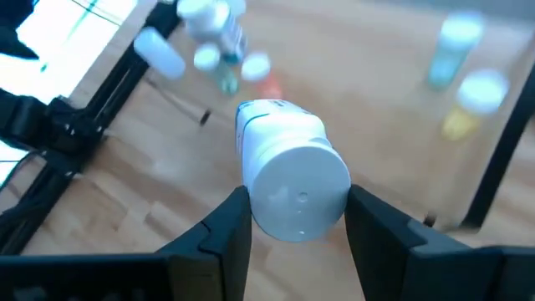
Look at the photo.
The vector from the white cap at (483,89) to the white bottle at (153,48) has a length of 13 inches.
